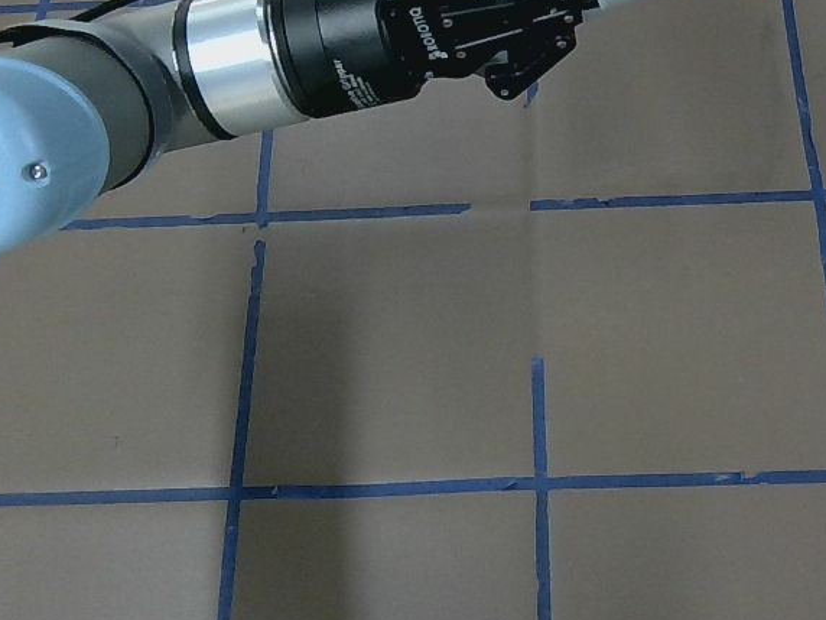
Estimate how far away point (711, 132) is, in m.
0.90
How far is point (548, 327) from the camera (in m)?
0.84
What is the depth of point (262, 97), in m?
0.50
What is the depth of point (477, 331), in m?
0.84
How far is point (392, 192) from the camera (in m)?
0.90
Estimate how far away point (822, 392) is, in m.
0.80
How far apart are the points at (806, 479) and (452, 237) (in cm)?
34.7
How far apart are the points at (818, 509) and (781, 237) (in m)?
0.23
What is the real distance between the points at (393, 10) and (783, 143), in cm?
50.7
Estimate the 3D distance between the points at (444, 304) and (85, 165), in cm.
45.6
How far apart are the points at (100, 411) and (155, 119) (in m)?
0.43
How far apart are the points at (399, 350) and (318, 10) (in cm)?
40.8
